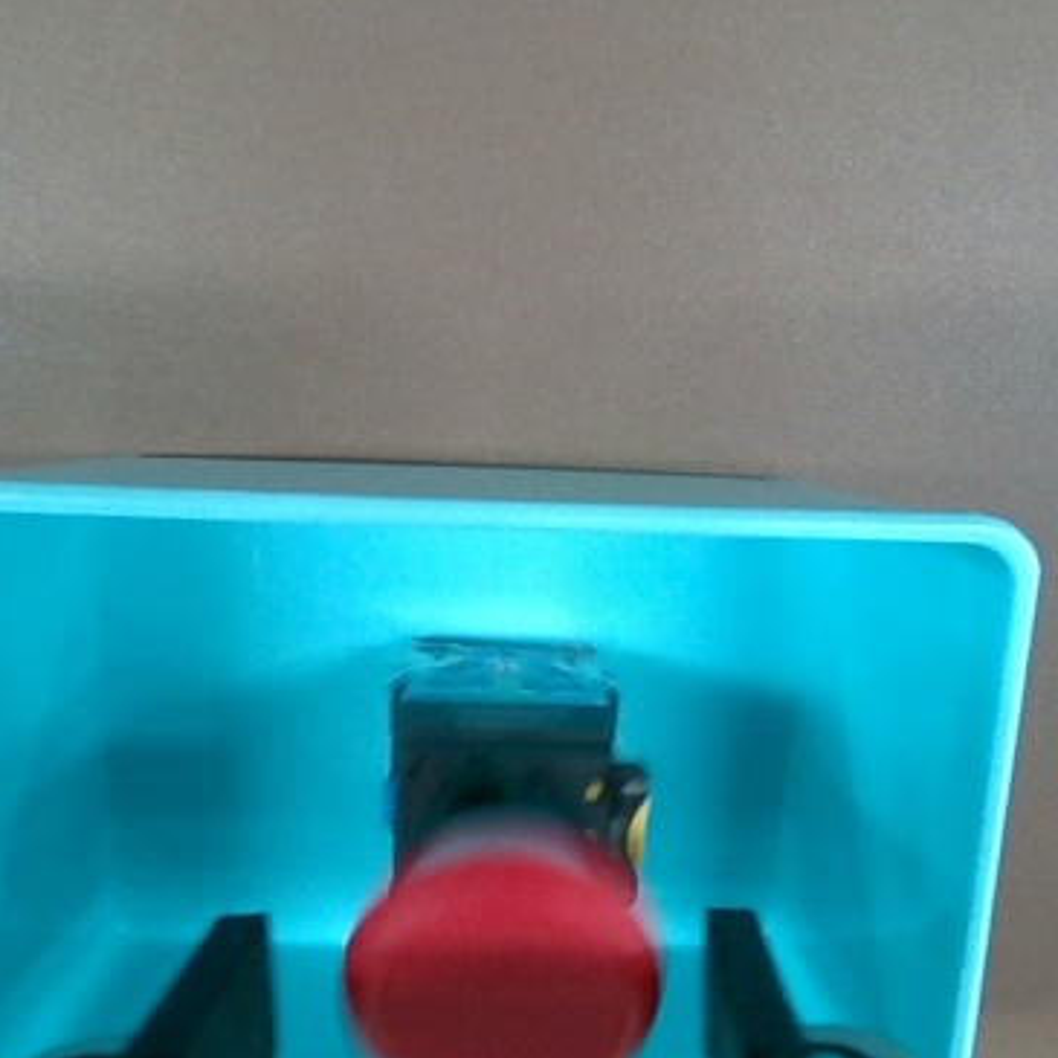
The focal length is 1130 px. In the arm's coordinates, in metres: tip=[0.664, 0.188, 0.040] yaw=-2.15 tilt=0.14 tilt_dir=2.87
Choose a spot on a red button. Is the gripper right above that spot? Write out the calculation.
Red button: pixel (502, 975)
Where the gripper would land: (489, 964)
Error right in the image: about 0.003 m
Error up in the image: about 0.021 m
Image right, in the arm's axes = (cos(yaw), sin(yaw)) = (cos(-2.15), sin(-2.15)) = (-0.547, -0.837)
Image up, in the arm's axes = (-sin(yaw), cos(yaw)) = (0.837, -0.547)
Move = error right * image right + error up * image up = 0.003 * (-0.547, -0.837) + 0.021 * (0.837, -0.547) = (0.016, -0.014) m
Goal = tip + move = (0.664, 0.188) + (0.016, -0.014) = (0.680, 0.174) m
Distance to move = sqrt(0.016^2 + (-0.014)^2) = 0.021 m
Lined up (within 0.02 m)? 0.021 >= 0.02, so no
